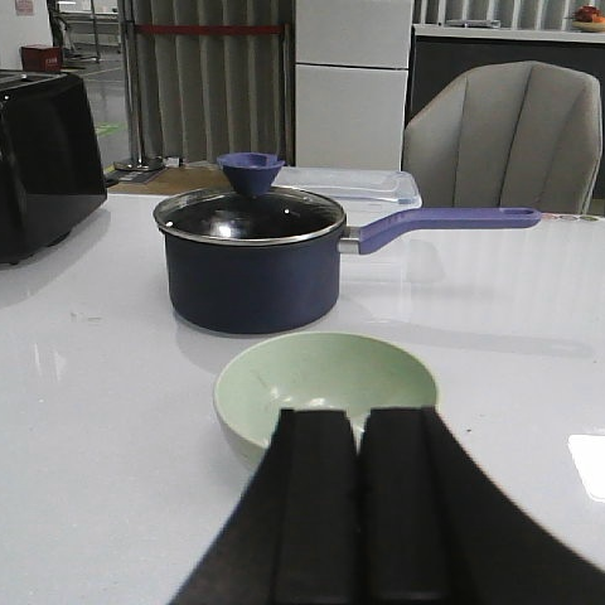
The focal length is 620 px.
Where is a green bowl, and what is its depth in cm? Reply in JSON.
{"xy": [304, 371], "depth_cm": 43.6}
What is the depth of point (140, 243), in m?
0.732
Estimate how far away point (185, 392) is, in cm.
46.1
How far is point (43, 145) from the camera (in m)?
0.675
